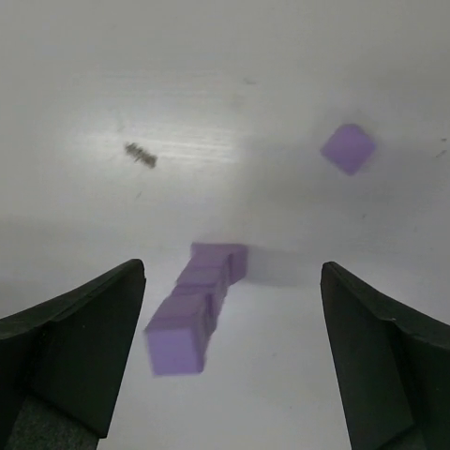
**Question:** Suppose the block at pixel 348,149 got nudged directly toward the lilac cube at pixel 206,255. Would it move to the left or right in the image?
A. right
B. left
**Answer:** B.

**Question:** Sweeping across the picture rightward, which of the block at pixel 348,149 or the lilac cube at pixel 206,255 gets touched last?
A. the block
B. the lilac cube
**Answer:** A.

